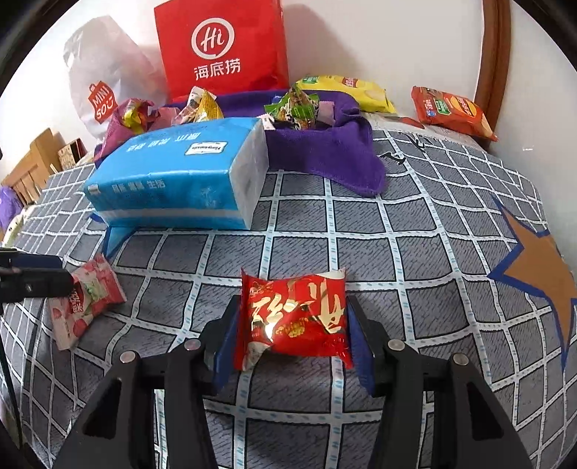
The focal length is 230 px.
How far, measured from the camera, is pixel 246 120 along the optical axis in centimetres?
16.6

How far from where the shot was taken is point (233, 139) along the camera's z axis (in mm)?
141

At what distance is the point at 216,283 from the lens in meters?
0.134

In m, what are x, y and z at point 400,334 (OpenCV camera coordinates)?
(0.060, 0.053, 0.103)

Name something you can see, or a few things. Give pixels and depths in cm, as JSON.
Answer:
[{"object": "bed", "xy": [419, 228], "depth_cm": 15.1}, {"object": "red packet", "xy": [294, 317], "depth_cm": 9.4}]

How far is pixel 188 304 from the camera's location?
0.124 metres

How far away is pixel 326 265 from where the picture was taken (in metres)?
0.138

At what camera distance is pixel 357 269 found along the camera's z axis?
0.442ft

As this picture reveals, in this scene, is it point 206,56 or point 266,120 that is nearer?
point 266,120

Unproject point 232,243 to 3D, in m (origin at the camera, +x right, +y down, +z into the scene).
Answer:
(-0.038, 0.006, 0.154)

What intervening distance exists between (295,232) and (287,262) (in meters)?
0.026

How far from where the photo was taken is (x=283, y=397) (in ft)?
0.275

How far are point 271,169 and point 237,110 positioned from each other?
0.218 metres

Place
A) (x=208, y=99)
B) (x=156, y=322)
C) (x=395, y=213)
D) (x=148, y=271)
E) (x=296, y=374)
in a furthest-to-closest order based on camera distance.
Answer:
(x=208, y=99) > (x=395, y=213) > (x=148, y=271) > (x=156, y=322) > (x=296, y=374)

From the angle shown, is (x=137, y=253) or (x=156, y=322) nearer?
(x=156, y=322)

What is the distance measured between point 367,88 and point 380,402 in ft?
1.456

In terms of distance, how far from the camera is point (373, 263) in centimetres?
13.6

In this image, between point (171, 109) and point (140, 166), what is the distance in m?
0.198
